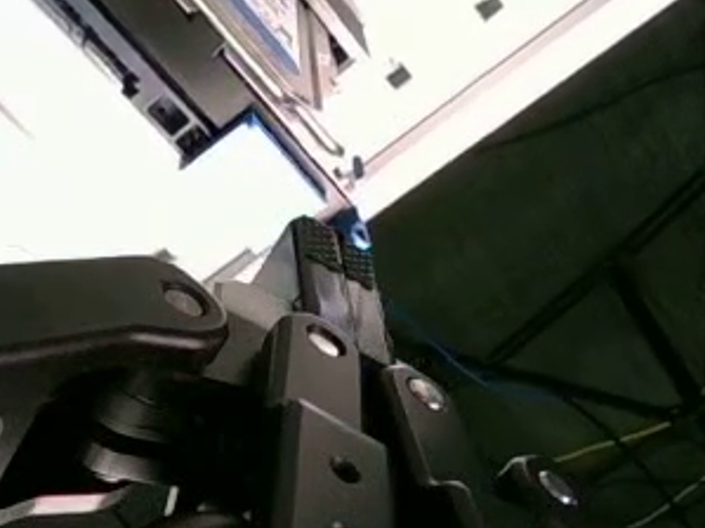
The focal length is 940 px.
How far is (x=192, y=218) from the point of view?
380 mm

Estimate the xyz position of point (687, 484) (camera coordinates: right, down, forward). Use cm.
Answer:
(56.3, 37.4, 160.2)

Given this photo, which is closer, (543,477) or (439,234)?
(543,477)

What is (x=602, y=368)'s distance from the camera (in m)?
1.459

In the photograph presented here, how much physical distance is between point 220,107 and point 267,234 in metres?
0.030

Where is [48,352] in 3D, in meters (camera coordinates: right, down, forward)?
(-0.031, 0.009, 0.092)

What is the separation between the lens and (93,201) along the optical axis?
0.373 m

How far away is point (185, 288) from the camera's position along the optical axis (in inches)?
4.48

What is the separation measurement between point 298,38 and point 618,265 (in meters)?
1.186

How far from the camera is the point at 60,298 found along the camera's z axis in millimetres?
99

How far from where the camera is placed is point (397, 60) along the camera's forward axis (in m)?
0.357

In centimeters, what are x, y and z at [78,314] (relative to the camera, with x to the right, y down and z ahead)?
(-2.9, 0.5, 9.8)

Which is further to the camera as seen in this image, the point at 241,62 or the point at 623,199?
the point at 623,199

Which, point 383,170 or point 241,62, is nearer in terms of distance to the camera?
point 241,62

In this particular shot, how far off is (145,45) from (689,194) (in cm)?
125.4

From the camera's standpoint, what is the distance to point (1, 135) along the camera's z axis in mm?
355

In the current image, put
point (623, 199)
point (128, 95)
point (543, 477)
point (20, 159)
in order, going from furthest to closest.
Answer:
point (623, 199)
point (20, 159)
point (128, 95)
point (543, 477)

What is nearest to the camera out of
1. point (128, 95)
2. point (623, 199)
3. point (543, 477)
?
point (543, 477)

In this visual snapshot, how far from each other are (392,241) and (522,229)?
18.1 centimetres

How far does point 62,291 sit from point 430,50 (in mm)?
276

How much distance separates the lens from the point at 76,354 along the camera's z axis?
0.095 meters

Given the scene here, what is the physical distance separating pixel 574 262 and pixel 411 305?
238mm

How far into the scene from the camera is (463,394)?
4.819 ft
